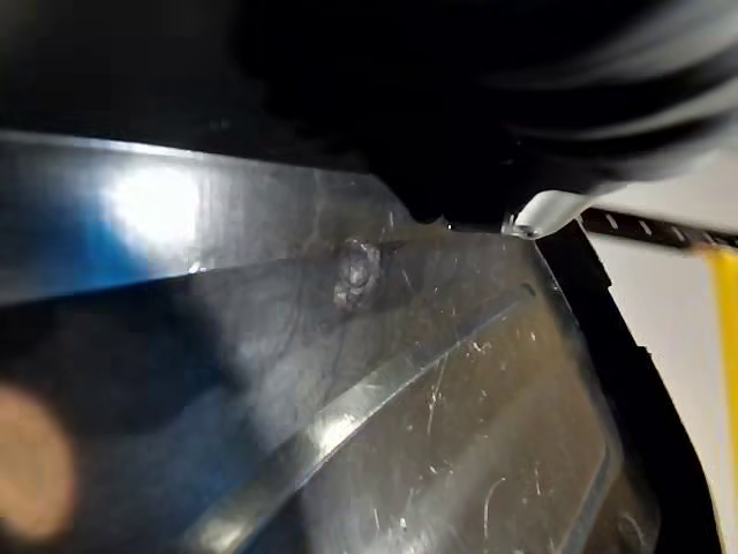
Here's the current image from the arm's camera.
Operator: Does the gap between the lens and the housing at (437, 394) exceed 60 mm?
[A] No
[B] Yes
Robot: [B]
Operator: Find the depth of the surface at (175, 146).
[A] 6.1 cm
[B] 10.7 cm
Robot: [A]
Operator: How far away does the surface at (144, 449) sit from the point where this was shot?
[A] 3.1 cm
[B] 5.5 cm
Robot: [B]
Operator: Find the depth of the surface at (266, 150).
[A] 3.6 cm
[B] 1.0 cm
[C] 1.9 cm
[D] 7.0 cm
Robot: [D]
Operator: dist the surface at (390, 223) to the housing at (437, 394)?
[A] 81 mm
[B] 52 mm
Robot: [B]
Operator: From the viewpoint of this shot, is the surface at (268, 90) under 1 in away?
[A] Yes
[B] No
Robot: [B]
